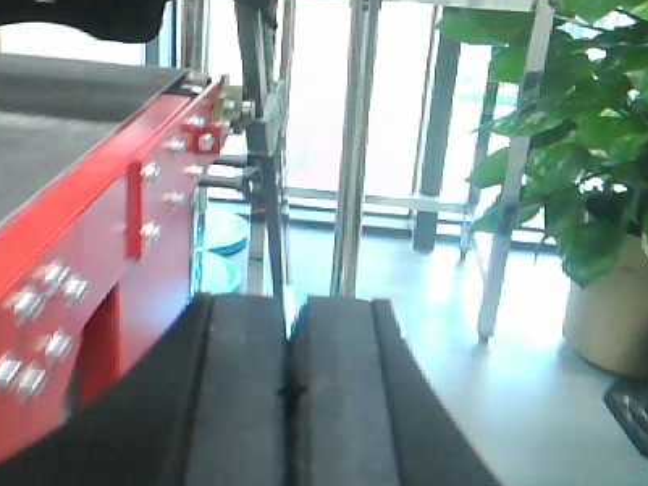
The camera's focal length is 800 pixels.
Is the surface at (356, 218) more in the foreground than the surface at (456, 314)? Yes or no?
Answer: Yes
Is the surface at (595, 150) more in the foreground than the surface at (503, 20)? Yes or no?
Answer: Yes
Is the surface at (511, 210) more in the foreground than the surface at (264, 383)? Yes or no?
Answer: No
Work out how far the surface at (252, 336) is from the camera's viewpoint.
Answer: About 0.10 m
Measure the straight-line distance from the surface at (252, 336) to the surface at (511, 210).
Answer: About 1.72 m
